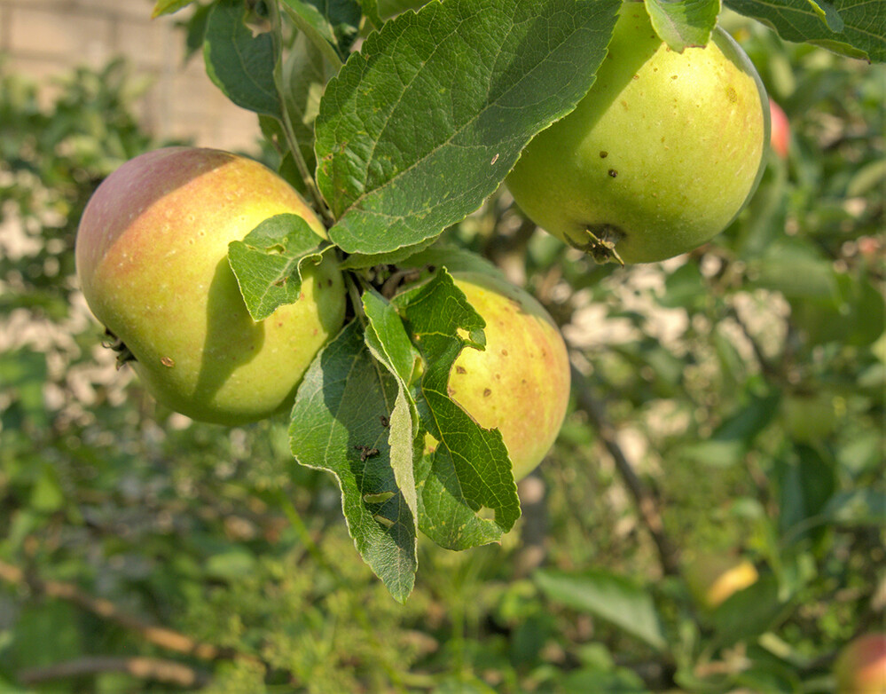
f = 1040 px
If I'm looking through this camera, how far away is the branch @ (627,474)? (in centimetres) about 51 centimetres
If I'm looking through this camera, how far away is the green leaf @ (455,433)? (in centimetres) about 25 centimetres
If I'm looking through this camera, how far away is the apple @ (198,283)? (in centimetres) about 25 centimetres
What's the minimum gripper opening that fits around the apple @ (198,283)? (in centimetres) about 7 centimetres
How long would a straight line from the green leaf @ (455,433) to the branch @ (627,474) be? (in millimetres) about 278 millimetres
